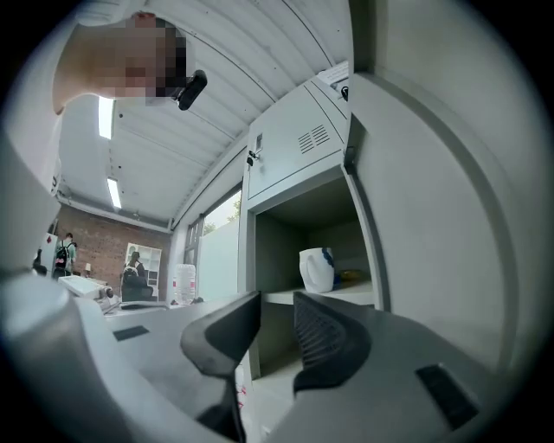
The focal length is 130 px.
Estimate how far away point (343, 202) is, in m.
0.33
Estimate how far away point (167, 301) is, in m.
2.84
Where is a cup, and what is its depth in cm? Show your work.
Location: (316, 262)
Edge pixels: (299, 270), (333, 270)
Size in pixels = 333 − 299 = 34 px
True size ≈ 7.2 cm
Distance from the camera = focal length × true size / size in pixels = 130 × 7.2 / 34 = 27.5 cm
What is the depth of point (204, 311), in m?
0.06
